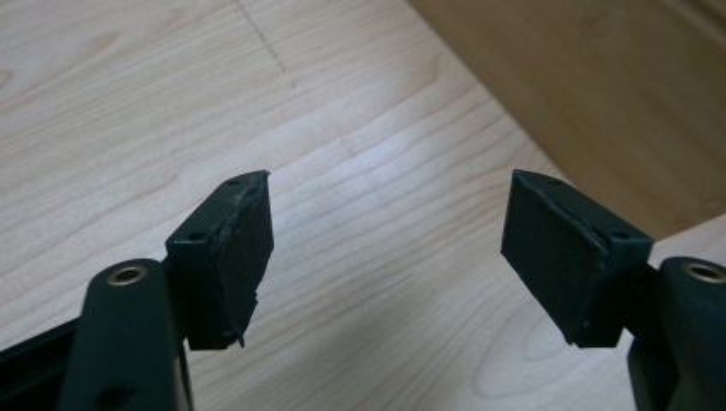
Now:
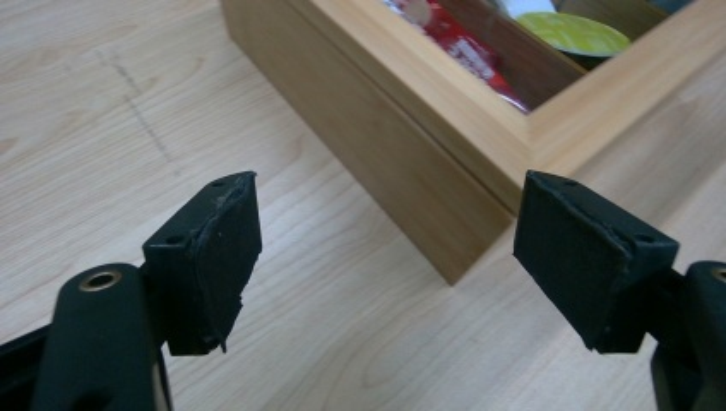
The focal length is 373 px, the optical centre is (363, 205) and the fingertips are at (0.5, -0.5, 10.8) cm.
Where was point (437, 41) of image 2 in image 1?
out of view
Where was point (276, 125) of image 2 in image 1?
[408, 40]
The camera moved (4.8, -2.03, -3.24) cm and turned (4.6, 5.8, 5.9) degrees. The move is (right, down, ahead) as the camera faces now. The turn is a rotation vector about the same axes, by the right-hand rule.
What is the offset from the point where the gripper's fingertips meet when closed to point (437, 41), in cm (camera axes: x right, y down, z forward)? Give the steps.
Same point in image 1: out of view, so can't triangulate
Depth by eye ≈ 18.2 cm
Right of the camera = (x − centre x) × depth / focal length = (437 − 363) × 18.2 / 373 = 3.6 cm
Down from the camera = (y − centre y) × depth / focal length = (41 − 205) × 18.2 / 373 = -8.0 cm
From the fingertips = (right, down, depth) − fingertips = (3.6, -8.0, 18.2) − (0.5, -0.5, 10.8) = (3.1, -7.5, 7.4) cm
Between the fingers? no
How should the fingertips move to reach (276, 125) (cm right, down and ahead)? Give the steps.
Same point in image 1: (408, 40)
Lens distortion: small
Corrected for the turn = (408, 40) rotated by (-4.6, -5.8, -5.9) degrees = (354, 74)
Shift in x = 354 − 276 = 78 px
Pixels from centre = 354 − 363 = -9 px
Depth = (focal length × move right − pixels from centre × move ahead) / shift = (373 × 4.8 − (-9) × (-3.24)) / 78 = (1790.4 − 29.16) / 78 = 1761.24 / 78 = 22.6 cm
Right of the camera = (x − centre x) × depth / focal length = (276 − 363) × 22.6 / 373 = -5.3 cm
Down from the camera = (y − centre y) × depth / focal length = (125 − 205) × 22.6 / 373 = -4.8 cm
From the fingertips = (right, down, depth) − fingertips = (-5.3, -4.8, 22.6) − (0.5, -0.5, 10.8) = (-5.8, -4.3, 11.8) cm
Between the fingers? no
